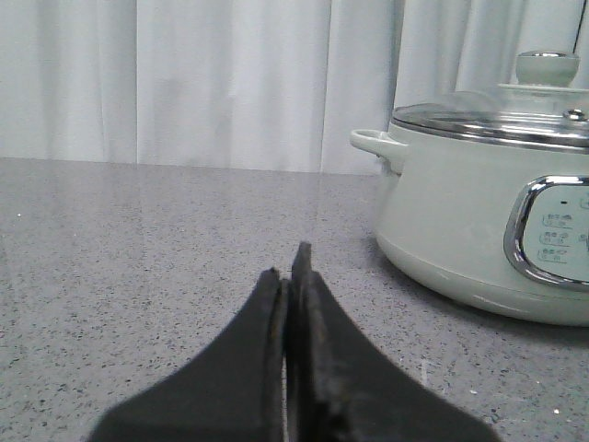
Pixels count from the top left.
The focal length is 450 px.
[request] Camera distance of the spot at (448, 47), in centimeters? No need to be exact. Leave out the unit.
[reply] 74
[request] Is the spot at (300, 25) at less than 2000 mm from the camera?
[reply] Yep
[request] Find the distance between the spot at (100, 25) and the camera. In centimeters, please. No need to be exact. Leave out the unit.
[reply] 70
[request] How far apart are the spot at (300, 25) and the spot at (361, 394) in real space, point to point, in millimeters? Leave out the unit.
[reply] 718
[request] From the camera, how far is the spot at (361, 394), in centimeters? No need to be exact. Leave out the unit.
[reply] 6
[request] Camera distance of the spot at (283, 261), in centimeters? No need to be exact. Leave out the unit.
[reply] 42
